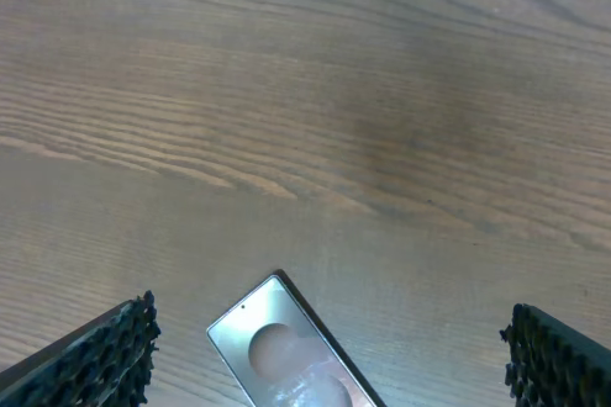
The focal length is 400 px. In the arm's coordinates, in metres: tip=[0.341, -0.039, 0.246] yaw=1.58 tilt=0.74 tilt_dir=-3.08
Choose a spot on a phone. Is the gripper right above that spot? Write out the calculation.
Phone: pixel (294, 370)
Where the gripper would land: (354, 308)
Error right in the picture ≈ -0.049 m
Error up in the picture ≈ -0.049 m
Picture right, in the arm's axes = (cos(yaw), sin(yaw)) = (cos(1.58), sin(1.58)) = (-0.009, 1.000)
Picture up, in the arm's axes = (-sin(yaw), cos(yaw)) = (-1.000, -0.009)
Move = error right × picture right + error up × picture up = -0.049 × (-0.009, 1.000) + (-0.049) × (-1.000, -0.009) = (0.049, -0.049) m
Goal = tip + move = (0.341, -0.039) + (0.049, -0.049) = (0.390, -0.088) m
Distance to move = √(0.049² + (-0.049)²) = 0.069 m
Lined up (within 0.02 m)? 0.069 ≥ 0.02, so no
